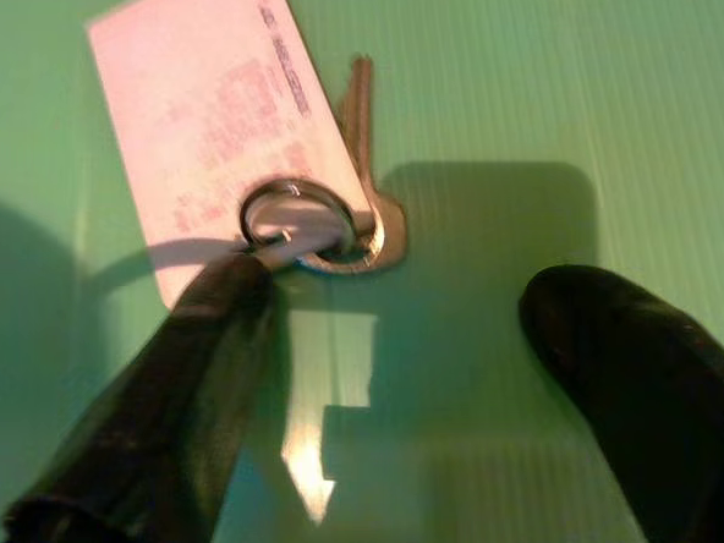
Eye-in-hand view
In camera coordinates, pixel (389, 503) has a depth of 96mm.
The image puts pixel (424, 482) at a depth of 96mm.
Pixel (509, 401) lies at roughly 98mm from the camera.
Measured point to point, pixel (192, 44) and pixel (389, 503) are 108mm apart.
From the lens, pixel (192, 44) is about 114mm away.
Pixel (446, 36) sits 119mm from the camera.
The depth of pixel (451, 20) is 120mm.
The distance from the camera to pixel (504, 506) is 93mm.
